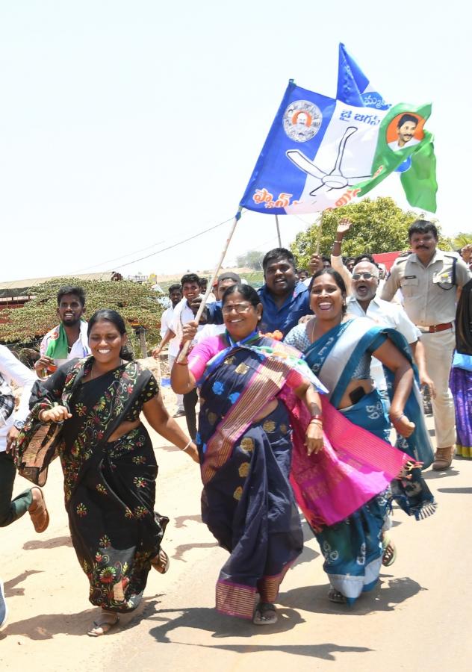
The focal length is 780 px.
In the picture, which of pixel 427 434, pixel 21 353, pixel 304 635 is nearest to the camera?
pixel 304 635

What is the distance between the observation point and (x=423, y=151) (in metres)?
7.49

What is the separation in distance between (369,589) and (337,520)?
1.54 ft

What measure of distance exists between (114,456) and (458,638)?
201 centimetres

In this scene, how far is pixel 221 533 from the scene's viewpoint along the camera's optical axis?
4.32 m

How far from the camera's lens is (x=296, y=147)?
639cm

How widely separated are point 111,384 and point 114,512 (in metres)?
0.71

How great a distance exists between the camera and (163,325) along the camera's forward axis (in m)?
11.4

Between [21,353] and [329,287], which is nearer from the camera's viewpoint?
[329,287]

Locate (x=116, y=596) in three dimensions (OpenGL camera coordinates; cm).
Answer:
(-64, -139, -416)

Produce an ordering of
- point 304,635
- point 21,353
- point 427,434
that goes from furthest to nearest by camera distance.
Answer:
point 21,353 → point 427,434 → point 304,635

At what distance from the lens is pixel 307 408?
436 centimetres

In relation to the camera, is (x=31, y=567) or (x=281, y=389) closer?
(x=281, y=389)

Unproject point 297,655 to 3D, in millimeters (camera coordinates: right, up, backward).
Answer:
(294, -1523, -3707)

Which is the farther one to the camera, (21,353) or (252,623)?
(21,353)

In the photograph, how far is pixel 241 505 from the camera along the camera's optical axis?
4.14 m

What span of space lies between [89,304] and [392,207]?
19025 millimetres

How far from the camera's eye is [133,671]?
144 inches

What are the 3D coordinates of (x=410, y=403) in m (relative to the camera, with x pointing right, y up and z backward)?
(1.07, -0.42, -4.78)

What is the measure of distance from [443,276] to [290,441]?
3805mm

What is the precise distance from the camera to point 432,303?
7.70 meters

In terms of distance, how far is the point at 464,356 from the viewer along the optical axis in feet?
26.1

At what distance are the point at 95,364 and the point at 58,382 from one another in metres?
0.23
